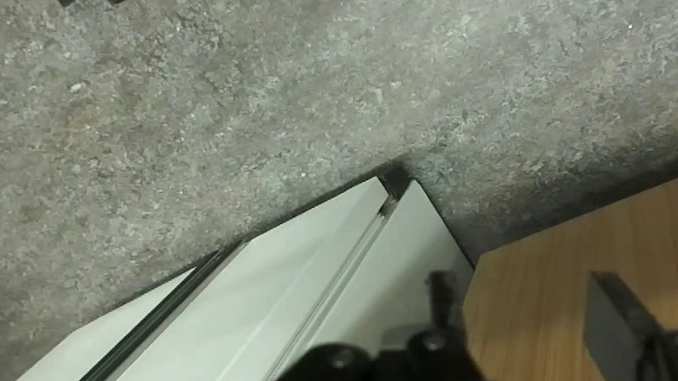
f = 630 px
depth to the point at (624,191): 0.980 m
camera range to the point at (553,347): 0.639 m
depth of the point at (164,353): 0.775 m
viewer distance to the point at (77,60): 1.279 m
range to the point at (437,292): 0.149 m
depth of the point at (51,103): 1.352 m
